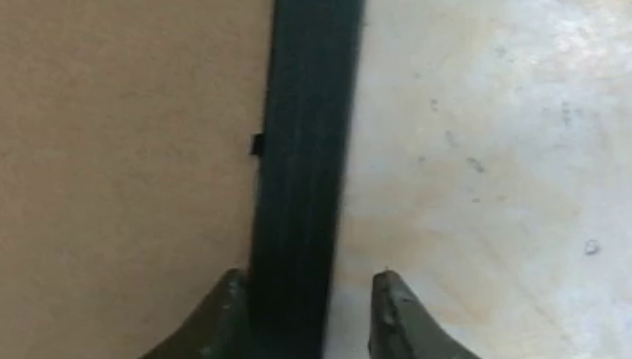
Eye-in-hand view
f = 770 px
[request] In three-dimensional space, how far apart are the point at (409,41) and the point at (473,123)?
[reply] About 20 mm, straight-line.
[request] Are the camera and the point at (473,123) separated by more than 64 mm?
[reply] yep
[request] Depth reading at the point at (7,146)?
[reply] Its depth is about 162 mm.
[request] What's the distance from my viewpoint to the point at (64,191)?
[reply] Somewhere near 163 mm.
[request] Estimate, in the real 3D scene, the distance from the point at (7,146) to the point at (27,31).
[reply] Somewhere around 25 mm.
[request] From where this photo was taken, how far away is the point at (270,100)?
[reply] Looks like 148 mm.
[request] what is distance between the point at (270,100) and the point at (542,80)
[reply] Close to 52 mm.
[request] What's the range from the camera to the point at (409,41)?
[reply] 149 mm.
